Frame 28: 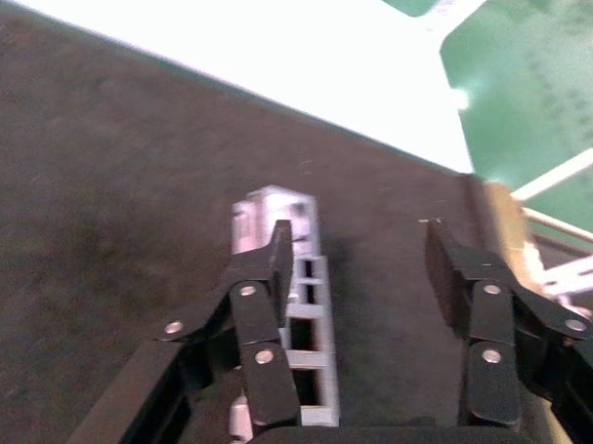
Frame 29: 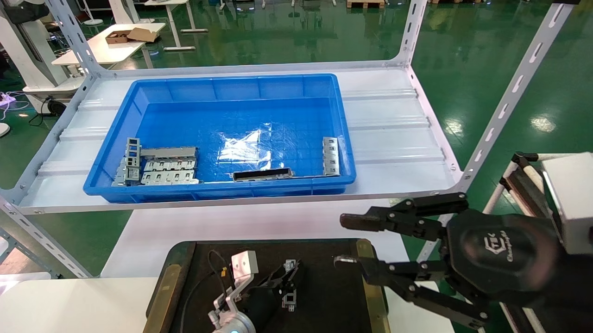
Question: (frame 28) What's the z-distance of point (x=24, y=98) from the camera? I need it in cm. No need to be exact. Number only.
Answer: 20

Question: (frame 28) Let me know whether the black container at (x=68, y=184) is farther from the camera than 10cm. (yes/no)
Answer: yes

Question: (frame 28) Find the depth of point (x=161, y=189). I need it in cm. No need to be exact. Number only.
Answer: 22

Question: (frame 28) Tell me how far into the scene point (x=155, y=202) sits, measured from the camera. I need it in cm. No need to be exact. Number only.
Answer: 21

